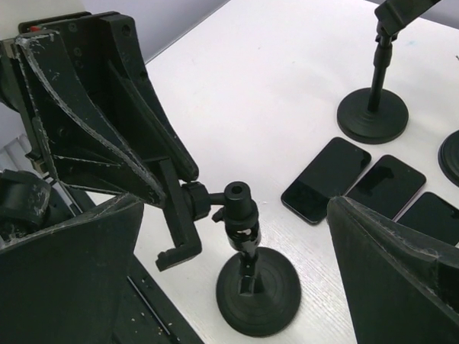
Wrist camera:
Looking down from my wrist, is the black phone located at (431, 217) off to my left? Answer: No.
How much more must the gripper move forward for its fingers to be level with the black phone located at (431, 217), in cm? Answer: 14.0 cm.
